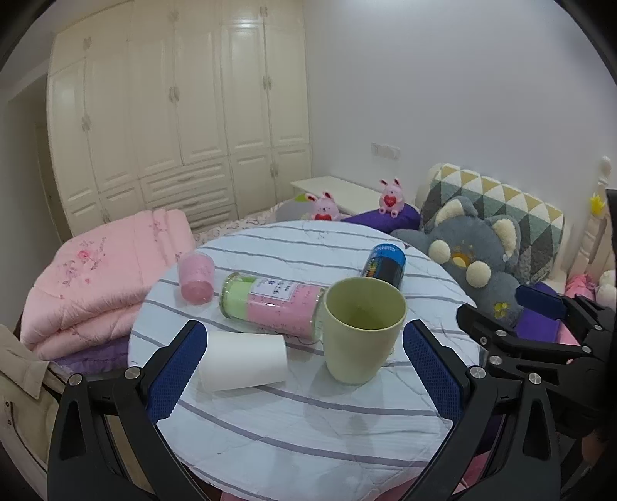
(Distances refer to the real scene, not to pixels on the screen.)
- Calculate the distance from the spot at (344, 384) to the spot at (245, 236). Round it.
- Close to 40 centimeters.
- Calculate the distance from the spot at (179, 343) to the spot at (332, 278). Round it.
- Close to 33 centimeters.
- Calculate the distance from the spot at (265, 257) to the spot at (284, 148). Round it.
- Close to 184 centimeters.
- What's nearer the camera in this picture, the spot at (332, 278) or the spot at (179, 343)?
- Looks like the spot at (179, 343).
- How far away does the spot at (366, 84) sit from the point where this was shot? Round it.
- 126 centimeters, roughly.
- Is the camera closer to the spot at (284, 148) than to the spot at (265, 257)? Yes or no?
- No.
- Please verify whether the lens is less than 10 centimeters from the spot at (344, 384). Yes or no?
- No.
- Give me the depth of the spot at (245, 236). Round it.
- Maybe 54 centimeters.
